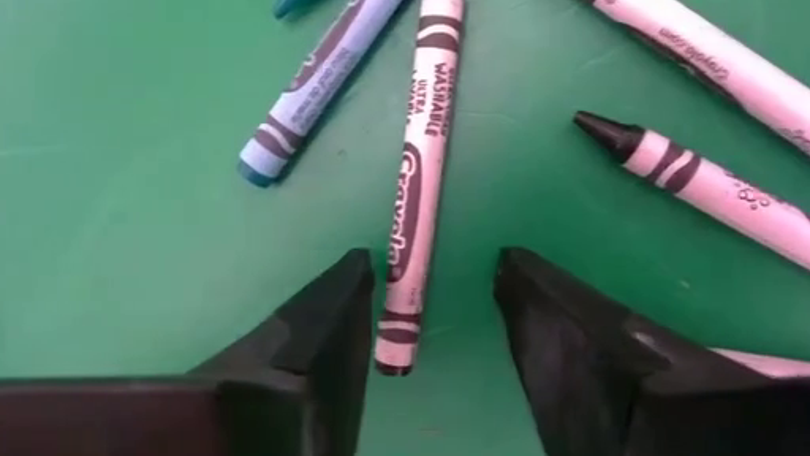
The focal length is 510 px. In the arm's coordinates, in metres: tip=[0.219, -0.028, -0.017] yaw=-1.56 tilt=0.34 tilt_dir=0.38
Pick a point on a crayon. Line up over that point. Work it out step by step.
Crayon: pixel (777, 100)
Where the gripper would land: (437, 275)
Error right in the picture: about 0.057 m
Error up in the picture: about 0.034 m
Picture right, in the arm's axes = (cos(yaw), sin(yaw)) = (cos(-1.56), sin(-1.56)) = (0.011, -1.000)
Picture up, in the arm's axes = (-sin(yaw), cos(yaw)) = (1.000, 0.011)
Move = error right * picture right + error up * picture up = 0.057 * (0.011, -1.000) + 0.034 * (1.000, 0.011) = (0.035, -0.057) m
Goal = tip + move = (0.219, -0.028) + (0.035, -0.057) = (0.254, -0.085) m
Length of the move = sqrt(0.035^2 + (-0.057)^2) = 0.067 m
Lined up before moving (within 0.02 m)? 0.067 >= 0.02, so no
